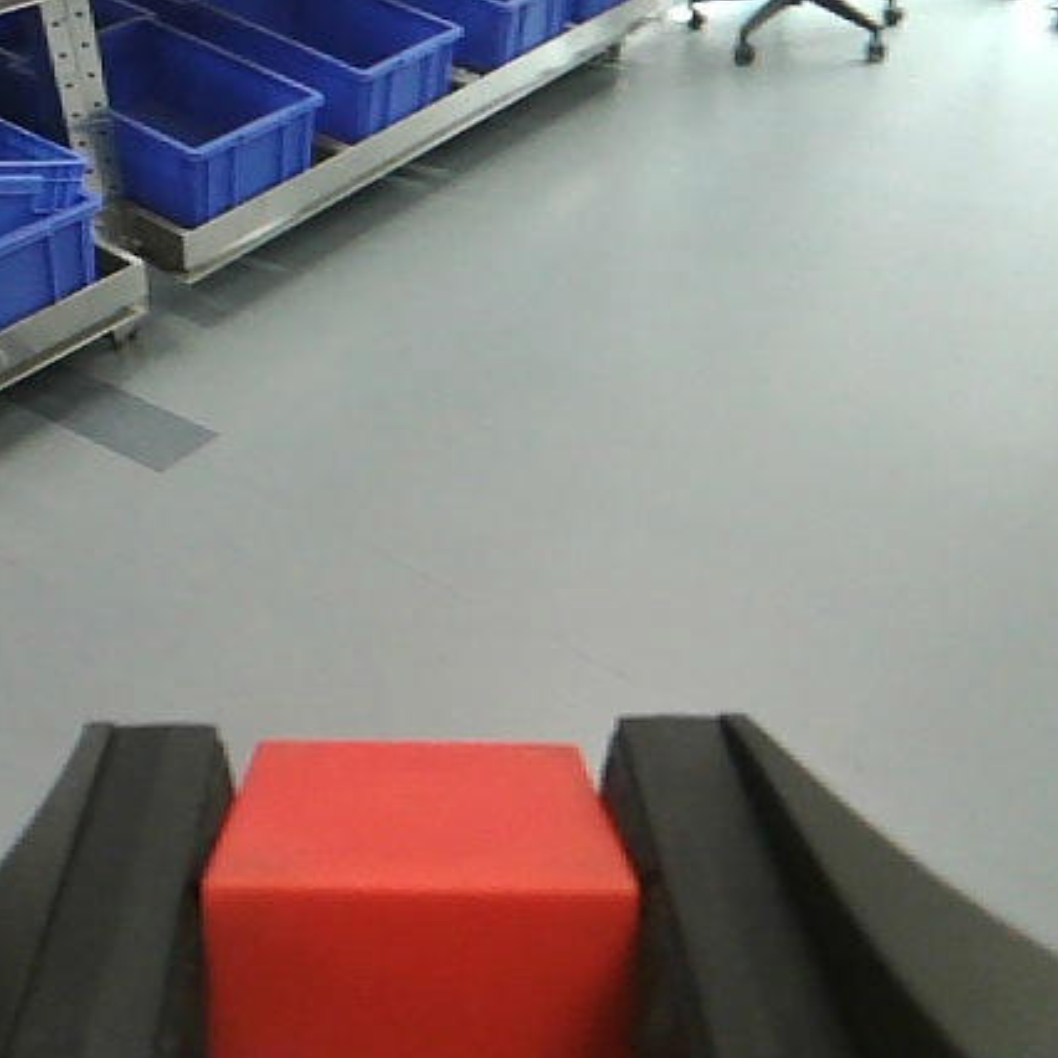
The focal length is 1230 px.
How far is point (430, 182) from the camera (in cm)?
286.7
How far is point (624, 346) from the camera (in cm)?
218.8
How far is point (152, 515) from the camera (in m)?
1.85
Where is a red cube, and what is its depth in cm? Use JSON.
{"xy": [420, 907], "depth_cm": 9.4}
